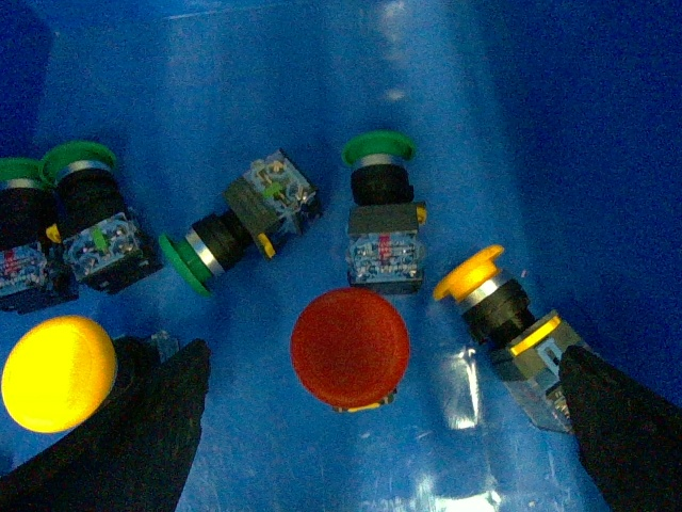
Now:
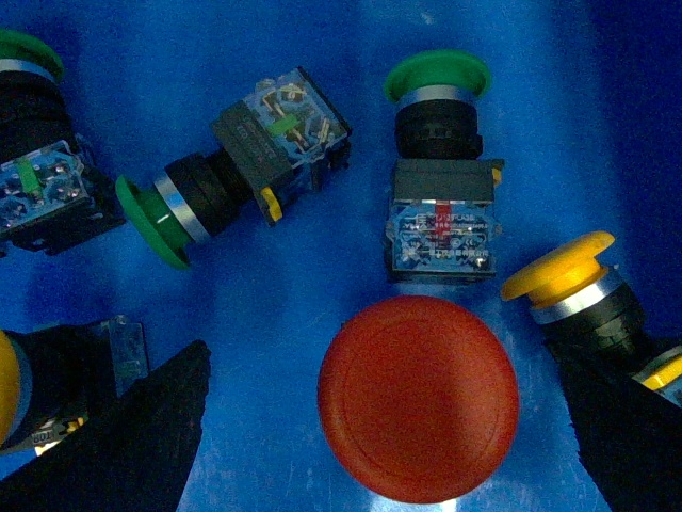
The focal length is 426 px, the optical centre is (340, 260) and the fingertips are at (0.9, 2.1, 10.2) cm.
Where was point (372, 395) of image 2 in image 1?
[318, 343]
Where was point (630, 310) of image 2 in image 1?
[516, 296]
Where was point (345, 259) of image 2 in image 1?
[322, 281]
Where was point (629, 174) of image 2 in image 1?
[528, 206]
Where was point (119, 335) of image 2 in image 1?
[164, 346]
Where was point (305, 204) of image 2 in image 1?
[292, 244]
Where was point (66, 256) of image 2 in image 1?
[122, 294]
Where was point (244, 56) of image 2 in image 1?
[244, 142]
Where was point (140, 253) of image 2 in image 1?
[176, 287]
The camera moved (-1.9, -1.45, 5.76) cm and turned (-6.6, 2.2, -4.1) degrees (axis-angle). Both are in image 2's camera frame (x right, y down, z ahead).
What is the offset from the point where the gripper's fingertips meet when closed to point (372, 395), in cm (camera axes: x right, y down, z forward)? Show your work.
Same point in image 1: (318, 343)
Lens distortion: small
Without the rotation = (318, 343) rotated by (6.6, -2.2, 4.1) degrees = (298, 291)
Shift in y = 291 - 395 = -104 px
Pixels from centre = 291 - 260 = 31 px
Depth = (focal length * move down - pixels from centre * move ahead) / shift = (426 * (-1.45) - 31 * 5.76) / (-104) = (-617.7 - 178.56) / (-104) = -796.26 / (-104) = 7.7 cm
Right of the camera = (x - centre x) * depth / focal length = (372 - 340) * 7.7 / 426 = 0.6 cm
Down from the camera = (y - centre y) * depth / focal length = (395 - 260) * 7.7 / 426 = 2.4 cm
From the fingertips = (right, down, depth) - fingertips = (0.6, 2.4, 7.7) - (0.9, 2.1, 10.2) = (-0.3, 0.3, -2.5) cm
Between the fingers? yes
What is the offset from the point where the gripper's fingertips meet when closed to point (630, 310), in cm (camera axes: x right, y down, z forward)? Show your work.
Same point in image 1: (516, 296)
Lens distortion: small
Without the rotation = (516, 296) rotated by (6.6, -2.2, 4.1) degrees = (495, 258)
Shift in x = 495 - 630 = -135 px
Pixels from centre = 495 - 340 = 155 px
Depth = (focal length * move right - pixels from centre * move ahead) / shift = (426 * (-1.9) - 155 * 5.76) / (-135) = (-809.4 - 892.8) / (-135) = -1702.2 / (-135) = 12.6 cm
Right of the camera = (x - centre x) * depth / focal length = (630 - 340) * 12.6 / 426 = 8.6 cm
Down from the camera = (y - centre y) * depth / focal length = (310 - 260) * 12.6 / 426 = 1.5 cm
From the fingertips = (right, down, depth) - fingertips = (8.6, 1.5, 12.6) - (0.9, 2.1, 10.2) = (7.7, -0.6, 2.4) cm
Between the fingers? no
